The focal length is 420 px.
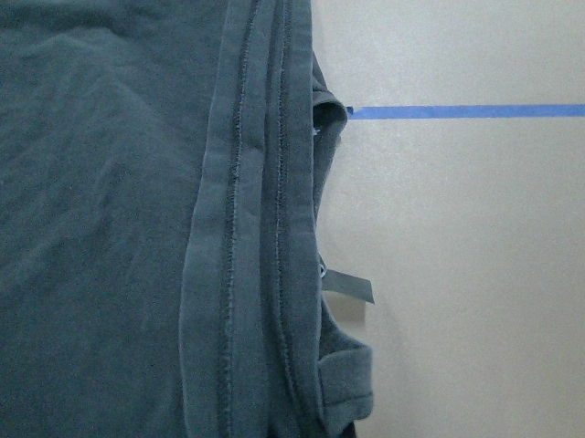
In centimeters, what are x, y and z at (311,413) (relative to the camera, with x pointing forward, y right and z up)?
(16.9, 0.7, -7.8)

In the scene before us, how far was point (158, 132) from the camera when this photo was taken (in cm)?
25.2

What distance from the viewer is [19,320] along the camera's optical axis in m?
0.216

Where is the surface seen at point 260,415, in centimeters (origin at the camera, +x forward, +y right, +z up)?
(17.3, -1.4, -8.1)

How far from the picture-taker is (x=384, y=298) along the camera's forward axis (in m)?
0.232

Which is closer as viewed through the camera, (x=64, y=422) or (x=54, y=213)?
(x=64, y=422)

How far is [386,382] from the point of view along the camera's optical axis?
0.705ft

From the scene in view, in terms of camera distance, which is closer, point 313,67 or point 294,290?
point 294,290

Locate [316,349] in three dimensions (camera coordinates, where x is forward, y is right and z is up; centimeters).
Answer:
(17.8, 1.0, -5.5)

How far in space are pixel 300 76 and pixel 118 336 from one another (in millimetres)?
172

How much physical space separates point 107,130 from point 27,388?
0.145 metres

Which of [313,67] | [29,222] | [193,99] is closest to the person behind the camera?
[29,222]

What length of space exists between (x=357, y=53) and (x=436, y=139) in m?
0.087

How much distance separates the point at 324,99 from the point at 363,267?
0.103 meters

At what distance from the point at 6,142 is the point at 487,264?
29.4 centimetres

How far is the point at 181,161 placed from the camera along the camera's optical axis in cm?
24.4

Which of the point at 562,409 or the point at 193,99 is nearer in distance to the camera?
the point at 562,409

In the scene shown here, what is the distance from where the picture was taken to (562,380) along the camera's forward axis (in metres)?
0.217

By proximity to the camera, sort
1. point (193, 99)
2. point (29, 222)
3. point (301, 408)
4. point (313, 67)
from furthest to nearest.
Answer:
point (313, 67)
point (193, 99)
point (29, 222)
point (301, 408)

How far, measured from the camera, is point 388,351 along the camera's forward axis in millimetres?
221

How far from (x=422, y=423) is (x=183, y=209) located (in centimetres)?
16.5

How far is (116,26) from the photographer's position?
0.287m

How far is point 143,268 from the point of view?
0.731 ft
